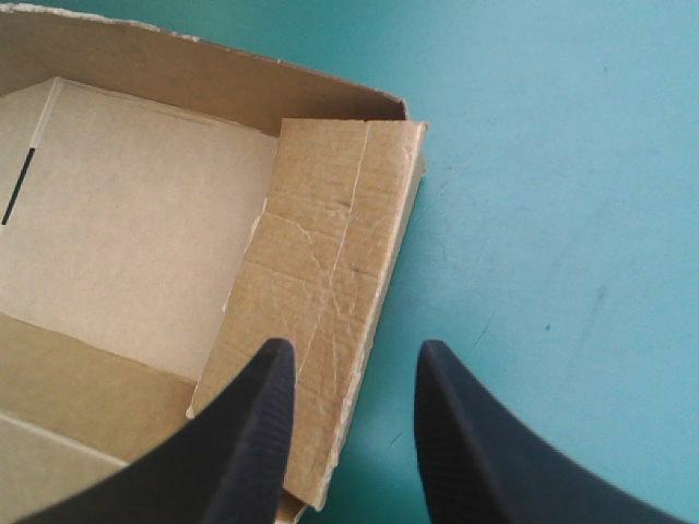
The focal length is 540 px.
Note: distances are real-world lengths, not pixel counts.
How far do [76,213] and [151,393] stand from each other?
0.14 meters

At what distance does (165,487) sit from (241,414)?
21 mm

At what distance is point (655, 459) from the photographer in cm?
30.9

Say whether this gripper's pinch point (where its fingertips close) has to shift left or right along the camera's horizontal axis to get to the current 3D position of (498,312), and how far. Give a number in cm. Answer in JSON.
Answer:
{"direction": "right", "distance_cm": 9.1}

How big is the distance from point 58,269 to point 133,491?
1.155 feet

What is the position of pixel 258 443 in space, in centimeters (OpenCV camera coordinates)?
(-1.4, 3.2, 8.3)

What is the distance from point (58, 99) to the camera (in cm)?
38.9

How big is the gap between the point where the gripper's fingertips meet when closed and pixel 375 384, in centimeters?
22.3

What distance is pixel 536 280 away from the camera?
1.091ft

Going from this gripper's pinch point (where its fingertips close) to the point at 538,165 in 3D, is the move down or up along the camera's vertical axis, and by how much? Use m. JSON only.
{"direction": "up", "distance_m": 0.077}

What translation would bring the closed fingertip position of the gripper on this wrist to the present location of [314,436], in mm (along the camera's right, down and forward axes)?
(-16, 53, 110)

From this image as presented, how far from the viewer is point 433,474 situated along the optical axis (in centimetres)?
10.2

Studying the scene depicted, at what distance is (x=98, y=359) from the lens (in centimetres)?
35.0

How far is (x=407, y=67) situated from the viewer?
1.195 feet

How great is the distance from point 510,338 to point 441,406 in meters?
0.25

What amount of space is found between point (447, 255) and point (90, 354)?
23.9 centimetres

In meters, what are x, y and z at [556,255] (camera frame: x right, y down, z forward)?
(0.128, 0.012, 0.333)

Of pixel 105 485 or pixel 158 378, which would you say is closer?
pixel 105 485

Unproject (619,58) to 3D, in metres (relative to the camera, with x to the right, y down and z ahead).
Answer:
(0.172, -0.113, 0.346)

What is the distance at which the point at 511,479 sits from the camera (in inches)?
2.73

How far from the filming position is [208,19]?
1.274ft

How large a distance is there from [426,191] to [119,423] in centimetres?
22.5

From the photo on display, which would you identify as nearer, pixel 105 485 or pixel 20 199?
pixel 105 485

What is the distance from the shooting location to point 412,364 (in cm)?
33.6

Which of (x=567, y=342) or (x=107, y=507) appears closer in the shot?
(x=107, y=507)
